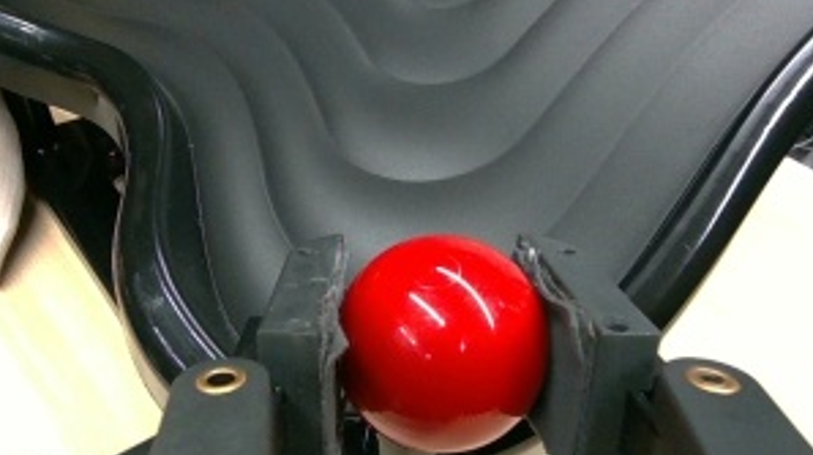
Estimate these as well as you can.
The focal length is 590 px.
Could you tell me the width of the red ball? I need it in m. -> ~0.029m
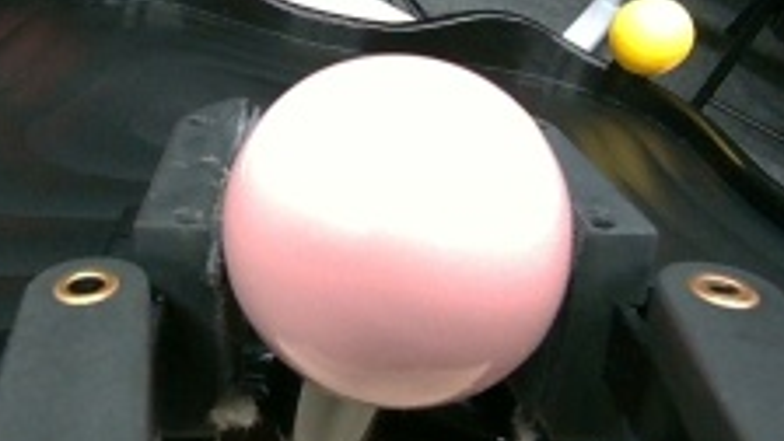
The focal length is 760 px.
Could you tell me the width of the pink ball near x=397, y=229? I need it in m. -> ~0.034m
